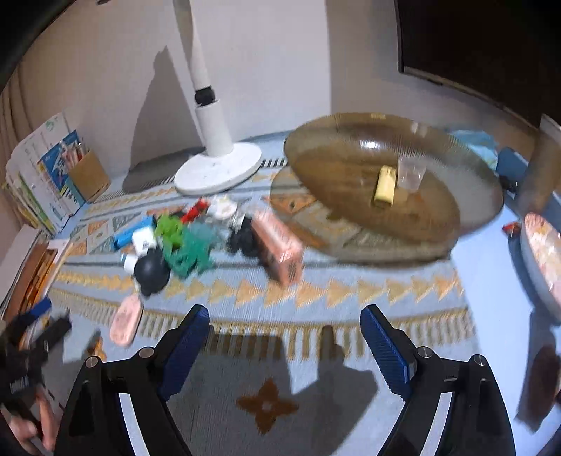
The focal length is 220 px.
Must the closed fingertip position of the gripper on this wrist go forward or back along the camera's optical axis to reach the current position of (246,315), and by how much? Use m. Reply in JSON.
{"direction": "forward", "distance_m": 0.046}

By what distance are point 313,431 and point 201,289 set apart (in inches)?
6.25

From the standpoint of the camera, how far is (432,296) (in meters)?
0.158

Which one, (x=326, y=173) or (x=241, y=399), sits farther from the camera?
(x=326, y=173)

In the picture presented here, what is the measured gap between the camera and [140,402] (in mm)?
42

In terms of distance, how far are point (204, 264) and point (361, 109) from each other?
1.225 ft

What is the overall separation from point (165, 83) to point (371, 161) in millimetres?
421

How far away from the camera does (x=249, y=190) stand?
0.292 m

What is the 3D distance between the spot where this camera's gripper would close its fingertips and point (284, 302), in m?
0.051

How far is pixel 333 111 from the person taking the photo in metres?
0.337

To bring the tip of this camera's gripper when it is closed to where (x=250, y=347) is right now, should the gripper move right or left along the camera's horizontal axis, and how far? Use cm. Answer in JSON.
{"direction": "left", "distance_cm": 2.7}

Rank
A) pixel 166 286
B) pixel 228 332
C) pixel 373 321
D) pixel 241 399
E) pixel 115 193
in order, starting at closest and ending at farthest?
pixel 373 321
pixel 241 399
pixel 228 332
pixel 166 286
pixel 115 193

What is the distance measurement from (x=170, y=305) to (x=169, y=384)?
0.474 feet

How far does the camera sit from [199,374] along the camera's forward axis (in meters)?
0.143

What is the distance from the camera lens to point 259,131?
37.9 cm

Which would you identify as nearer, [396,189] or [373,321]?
[373,321]

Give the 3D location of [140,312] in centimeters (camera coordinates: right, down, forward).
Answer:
(-14.5, 6.5, 17.8)

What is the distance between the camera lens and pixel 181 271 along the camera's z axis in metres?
0.197

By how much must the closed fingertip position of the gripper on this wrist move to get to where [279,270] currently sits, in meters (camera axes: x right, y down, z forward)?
(-0.004, -0.018, 0.045)

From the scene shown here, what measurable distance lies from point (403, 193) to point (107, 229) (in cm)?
48.1

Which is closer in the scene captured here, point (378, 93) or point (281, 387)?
point (281, 387)

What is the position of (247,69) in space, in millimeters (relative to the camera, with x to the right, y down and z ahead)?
(-63, -317, 282)

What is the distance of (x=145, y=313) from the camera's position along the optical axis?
0.184m

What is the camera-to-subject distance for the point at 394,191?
0.825 feet

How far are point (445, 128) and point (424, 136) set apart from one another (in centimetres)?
15.2

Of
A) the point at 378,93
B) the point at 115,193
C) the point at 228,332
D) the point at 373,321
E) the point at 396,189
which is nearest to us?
the point at 373,321

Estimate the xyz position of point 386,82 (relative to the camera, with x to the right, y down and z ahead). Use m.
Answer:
(0.188, -0.299, 0.270)
